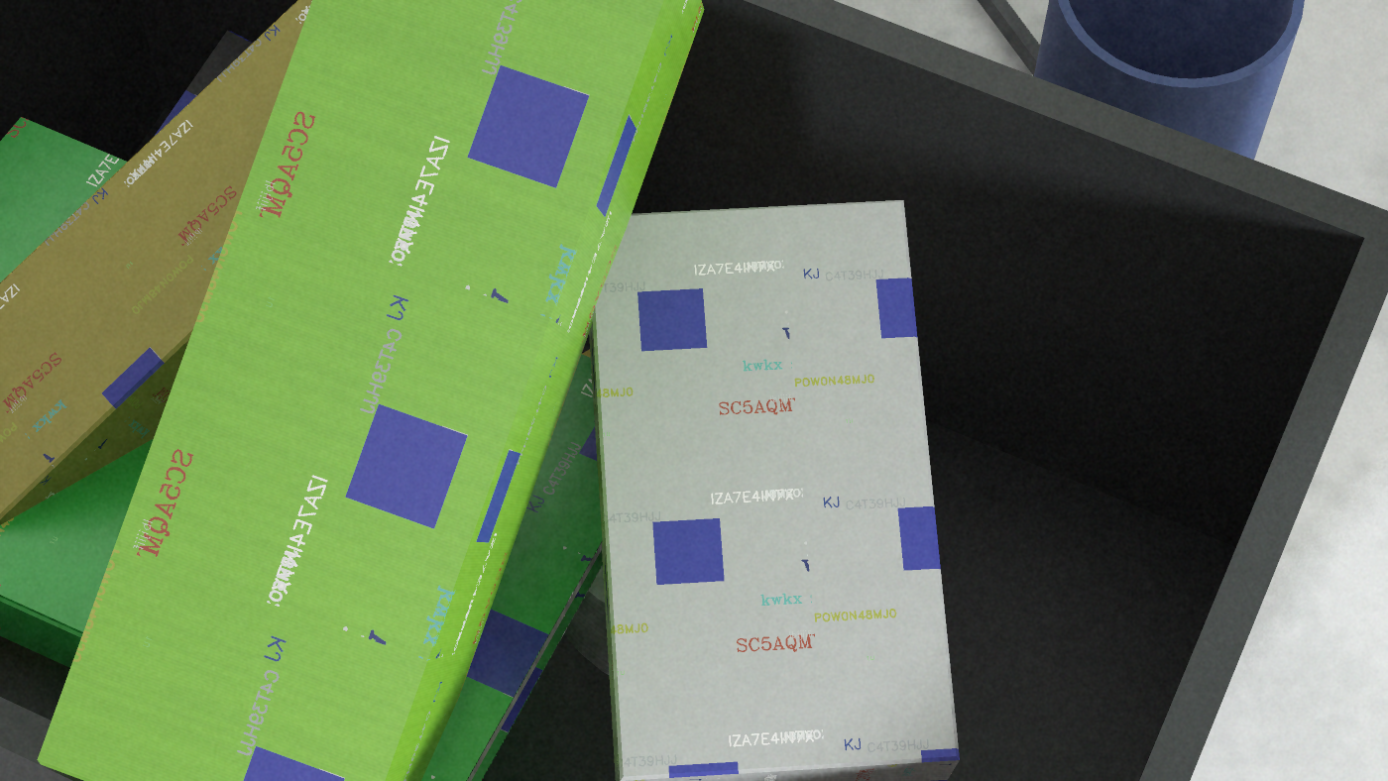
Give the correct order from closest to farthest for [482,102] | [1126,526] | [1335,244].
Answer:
[482,102]
[1335,244]
[1126,526]

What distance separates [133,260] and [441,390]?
127mm

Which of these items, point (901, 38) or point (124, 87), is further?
point (124, 87)

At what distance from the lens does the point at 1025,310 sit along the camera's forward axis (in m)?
0.745

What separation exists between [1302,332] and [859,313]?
129 mm

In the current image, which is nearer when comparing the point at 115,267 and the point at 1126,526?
the point at 115,267

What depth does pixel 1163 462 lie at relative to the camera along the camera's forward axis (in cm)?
77.8

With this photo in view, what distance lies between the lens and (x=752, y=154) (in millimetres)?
742

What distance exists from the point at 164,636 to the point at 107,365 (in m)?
0.105

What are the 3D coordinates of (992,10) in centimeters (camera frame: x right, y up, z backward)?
(9.7, 12.3, -89.0)

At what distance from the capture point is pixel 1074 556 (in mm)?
797

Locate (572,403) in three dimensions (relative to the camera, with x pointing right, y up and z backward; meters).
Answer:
(-0.031, -0.003, -0.698)

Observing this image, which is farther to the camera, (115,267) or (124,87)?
(124,87)

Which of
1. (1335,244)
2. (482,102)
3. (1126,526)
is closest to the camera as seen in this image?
(482,102)

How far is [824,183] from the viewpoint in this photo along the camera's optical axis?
738 mm

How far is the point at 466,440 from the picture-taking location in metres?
0.572

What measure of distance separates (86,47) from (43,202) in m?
0.103

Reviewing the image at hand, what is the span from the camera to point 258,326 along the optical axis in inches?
22.68

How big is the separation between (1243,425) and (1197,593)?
0.224ft

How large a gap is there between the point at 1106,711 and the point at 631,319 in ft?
0.711

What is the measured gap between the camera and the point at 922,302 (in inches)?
30.14

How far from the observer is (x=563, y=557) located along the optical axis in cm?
66.9

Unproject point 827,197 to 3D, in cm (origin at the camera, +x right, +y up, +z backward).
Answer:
(3.6, 5.2, -74.3)
